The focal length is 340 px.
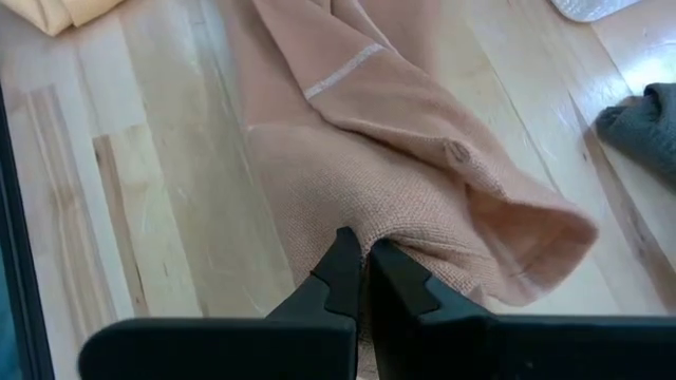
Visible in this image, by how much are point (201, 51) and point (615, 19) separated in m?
0.351

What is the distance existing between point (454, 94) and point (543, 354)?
0.269m

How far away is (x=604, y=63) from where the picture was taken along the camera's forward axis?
0.916 feet

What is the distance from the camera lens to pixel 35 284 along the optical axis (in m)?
0.251

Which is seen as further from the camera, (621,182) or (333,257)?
(621,182)

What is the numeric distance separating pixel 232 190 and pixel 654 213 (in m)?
0.318

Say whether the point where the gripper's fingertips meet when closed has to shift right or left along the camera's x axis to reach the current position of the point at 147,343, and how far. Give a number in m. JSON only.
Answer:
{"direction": "left", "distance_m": 0.029}

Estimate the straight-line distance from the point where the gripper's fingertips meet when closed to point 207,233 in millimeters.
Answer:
183

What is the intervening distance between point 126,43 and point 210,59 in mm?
77

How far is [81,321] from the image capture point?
0.805ft

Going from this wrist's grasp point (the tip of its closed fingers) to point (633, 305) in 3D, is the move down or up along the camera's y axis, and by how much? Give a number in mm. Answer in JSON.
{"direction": "down", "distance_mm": 63}

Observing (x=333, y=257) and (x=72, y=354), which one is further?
(x=72, y=354)

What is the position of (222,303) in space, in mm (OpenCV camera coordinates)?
(-83, 81, 246)

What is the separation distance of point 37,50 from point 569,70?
44.9 centimetres

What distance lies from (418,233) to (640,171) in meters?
0.261

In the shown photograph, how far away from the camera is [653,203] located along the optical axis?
25.5 centimetres

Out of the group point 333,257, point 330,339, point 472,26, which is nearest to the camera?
point 330,339

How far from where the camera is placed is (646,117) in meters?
0.240

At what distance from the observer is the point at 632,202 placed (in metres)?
0.256

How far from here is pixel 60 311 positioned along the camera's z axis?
0.247m

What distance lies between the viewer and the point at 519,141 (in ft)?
0.874

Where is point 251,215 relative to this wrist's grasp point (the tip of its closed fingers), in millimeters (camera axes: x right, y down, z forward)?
(-75, 1, 150)

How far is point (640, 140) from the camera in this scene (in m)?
0.243

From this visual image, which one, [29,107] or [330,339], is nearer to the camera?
[330,339]

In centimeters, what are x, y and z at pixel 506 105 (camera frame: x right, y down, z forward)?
(13.6, -6.9, 27.3)

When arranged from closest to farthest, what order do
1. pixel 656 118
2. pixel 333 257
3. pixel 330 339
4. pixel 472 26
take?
pixel 330 339 → pixel 333 257 → pixel 656 118 → pixel 472 26

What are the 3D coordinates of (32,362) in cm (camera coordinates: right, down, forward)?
(-21.5, 12.1, 24.0)
